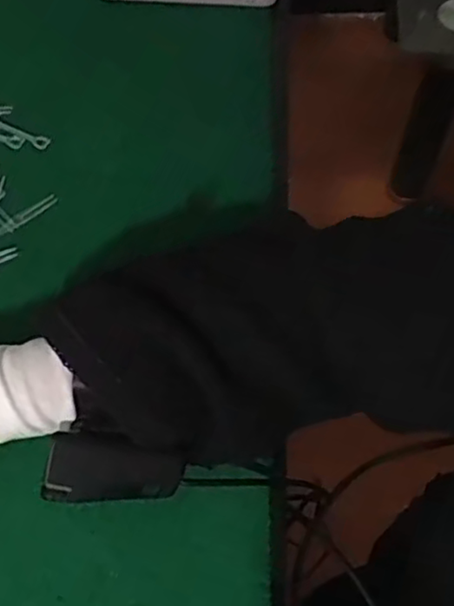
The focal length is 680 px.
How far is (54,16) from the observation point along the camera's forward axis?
0.574m

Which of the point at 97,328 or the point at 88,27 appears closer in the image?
the point at 97,328

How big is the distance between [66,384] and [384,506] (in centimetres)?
33.2

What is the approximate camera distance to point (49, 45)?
1.937 ft

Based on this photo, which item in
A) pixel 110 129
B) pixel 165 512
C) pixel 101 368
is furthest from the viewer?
pixel 110 129

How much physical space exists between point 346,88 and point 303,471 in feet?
3.178

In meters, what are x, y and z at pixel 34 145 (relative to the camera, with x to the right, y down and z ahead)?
(-0.146, -0.119, 0.505)

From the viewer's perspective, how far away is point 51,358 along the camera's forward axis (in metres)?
0.345

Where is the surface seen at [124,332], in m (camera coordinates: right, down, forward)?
(-0.052, 0.015, 0.343)

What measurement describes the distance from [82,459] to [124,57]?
0.389 metres

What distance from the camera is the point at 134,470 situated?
0.350 metres

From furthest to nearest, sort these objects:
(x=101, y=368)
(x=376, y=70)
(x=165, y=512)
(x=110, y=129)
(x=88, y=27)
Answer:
(x=376, y=70), (x=110, y=129), (x=88, y=27), (x=165, y=512), (x=101, y=368)

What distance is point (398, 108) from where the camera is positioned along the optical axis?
56.64 inches

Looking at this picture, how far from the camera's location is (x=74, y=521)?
377 millimetres

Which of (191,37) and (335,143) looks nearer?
(191,37)

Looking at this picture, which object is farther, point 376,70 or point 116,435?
point 376,70

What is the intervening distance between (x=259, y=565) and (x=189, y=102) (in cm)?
41.9

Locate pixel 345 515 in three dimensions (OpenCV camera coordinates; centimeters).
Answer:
(9.8, 17.6, 57.2)

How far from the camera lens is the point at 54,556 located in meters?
0.371

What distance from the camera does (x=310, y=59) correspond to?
4.109ft

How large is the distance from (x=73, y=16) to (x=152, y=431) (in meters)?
0.396

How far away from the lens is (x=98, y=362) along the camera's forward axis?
1.106 feet

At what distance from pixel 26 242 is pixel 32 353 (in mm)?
132
